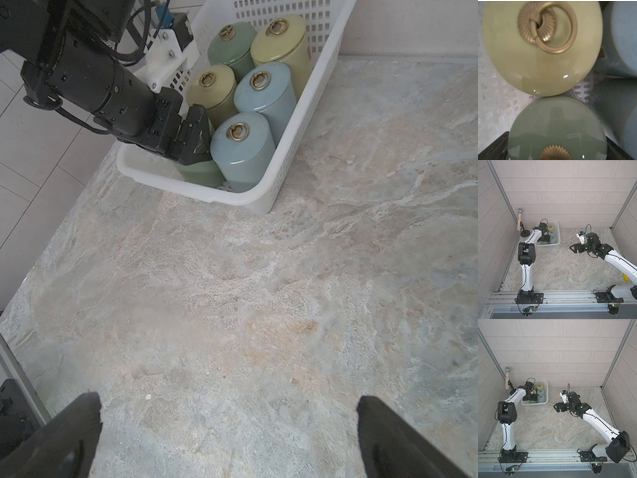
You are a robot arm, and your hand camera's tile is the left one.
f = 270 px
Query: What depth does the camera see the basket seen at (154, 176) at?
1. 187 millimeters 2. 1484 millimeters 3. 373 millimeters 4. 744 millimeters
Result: 3
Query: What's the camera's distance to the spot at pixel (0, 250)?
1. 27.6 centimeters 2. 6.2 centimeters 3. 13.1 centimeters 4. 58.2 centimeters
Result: 4
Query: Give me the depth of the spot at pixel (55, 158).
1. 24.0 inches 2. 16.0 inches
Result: 1
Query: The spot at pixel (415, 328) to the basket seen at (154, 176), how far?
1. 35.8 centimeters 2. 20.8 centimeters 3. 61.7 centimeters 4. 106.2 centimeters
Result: 1
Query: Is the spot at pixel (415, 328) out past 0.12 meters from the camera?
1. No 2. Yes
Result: 2
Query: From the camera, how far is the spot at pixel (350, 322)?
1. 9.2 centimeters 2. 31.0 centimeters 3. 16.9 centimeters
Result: 2
